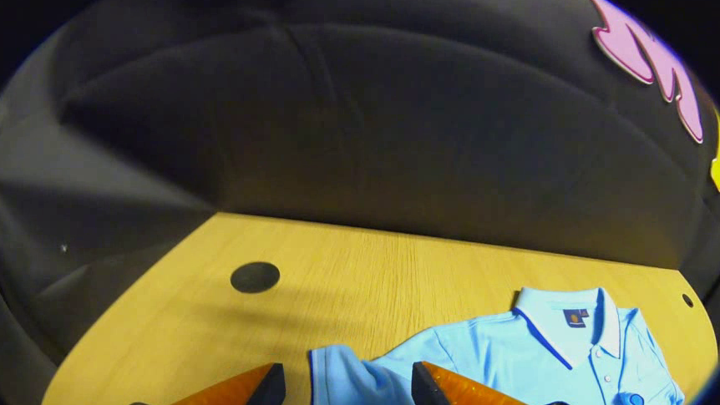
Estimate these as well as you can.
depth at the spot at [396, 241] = 13 in.
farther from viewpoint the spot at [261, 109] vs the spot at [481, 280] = The spot at [481, 280].
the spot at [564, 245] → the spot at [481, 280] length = 7 in.
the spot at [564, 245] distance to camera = 12 in.
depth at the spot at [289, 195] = 12 in.
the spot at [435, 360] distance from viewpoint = 7 in.
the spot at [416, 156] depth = 10 in.
